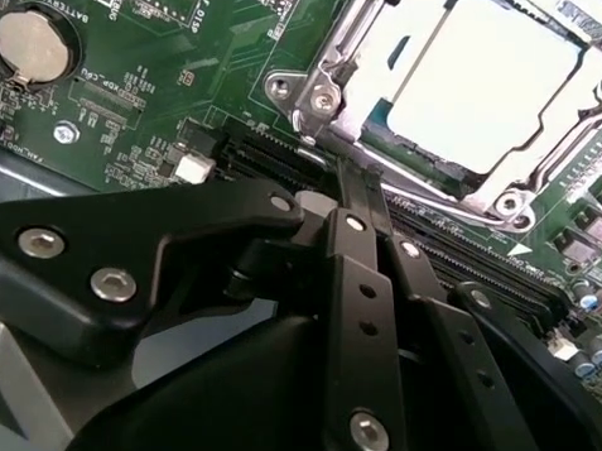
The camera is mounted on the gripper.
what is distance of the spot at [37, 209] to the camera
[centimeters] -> 8 centimeters.
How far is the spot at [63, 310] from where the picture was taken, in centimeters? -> 7 centimeters.
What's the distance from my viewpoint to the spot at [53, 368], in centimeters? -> 7 centimeters.
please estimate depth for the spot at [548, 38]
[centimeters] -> 13 centimeters.
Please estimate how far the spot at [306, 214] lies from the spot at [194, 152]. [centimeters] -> 4 centimeters.
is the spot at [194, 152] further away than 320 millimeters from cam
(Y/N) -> N.
